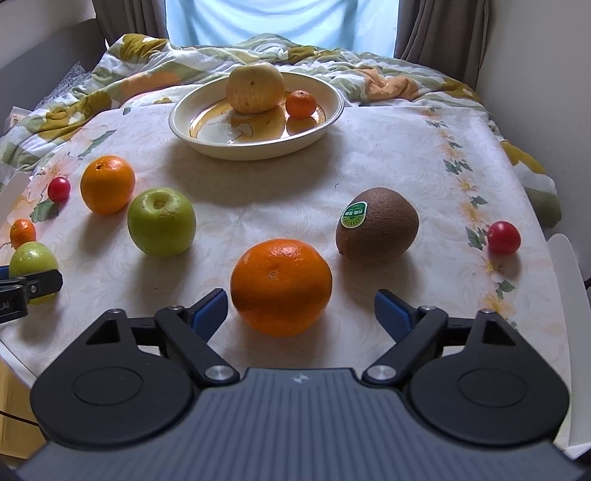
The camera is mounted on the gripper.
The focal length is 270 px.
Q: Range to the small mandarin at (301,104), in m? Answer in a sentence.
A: Relative to the camera, the small mandarin at (301,104) sits at a depth of 0.277 m.
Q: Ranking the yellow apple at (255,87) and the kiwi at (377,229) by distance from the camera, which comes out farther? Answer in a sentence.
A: Ranking the yellow apple at (255,87) and the kiwi at (377,229) by depth, the farther comes out as the yellow apple.
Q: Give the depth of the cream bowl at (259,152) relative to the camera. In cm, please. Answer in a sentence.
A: The cream bowl at (259,152) is at a depth of 22.7 cm.
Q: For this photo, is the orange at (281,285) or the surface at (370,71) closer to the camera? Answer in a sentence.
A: Of the two, the orange at (281,285) and the surface at (370,71), the one nearest the camera is the orange at (281,285).
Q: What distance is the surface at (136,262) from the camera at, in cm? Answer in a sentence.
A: In camera coordinates, the surface at (136,262) has a depth of 18.3 cm.
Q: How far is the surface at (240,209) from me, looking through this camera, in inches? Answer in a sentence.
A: The estimated depth of the surface at (240,209) from the camera is 8.5 in.
